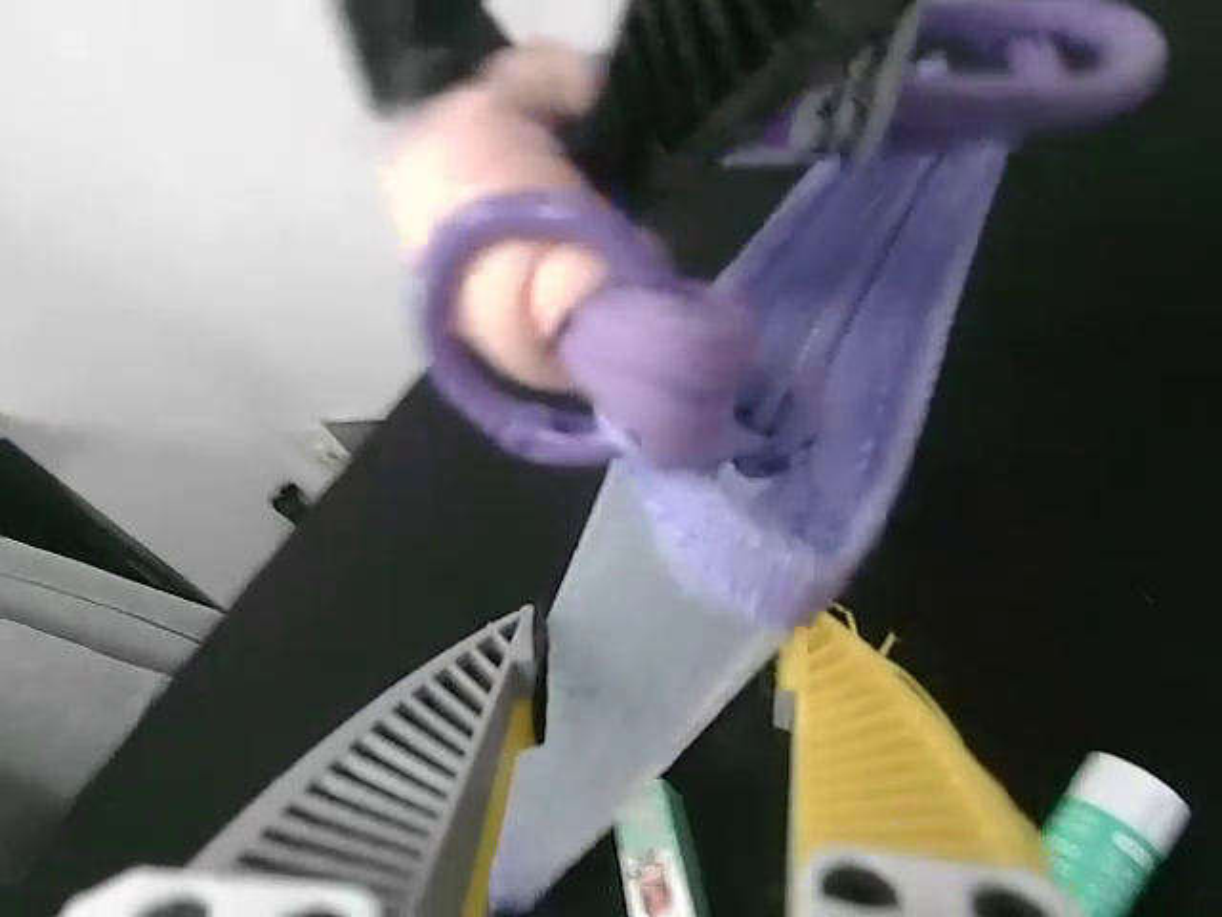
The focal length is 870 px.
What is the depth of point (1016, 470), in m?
0.285
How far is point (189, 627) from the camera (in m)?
0.645
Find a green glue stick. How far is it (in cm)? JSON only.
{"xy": [1117, 824], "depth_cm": 19.3}
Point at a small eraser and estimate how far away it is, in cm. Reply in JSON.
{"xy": [653, 862], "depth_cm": 24.6}
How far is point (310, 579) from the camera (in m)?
0.465
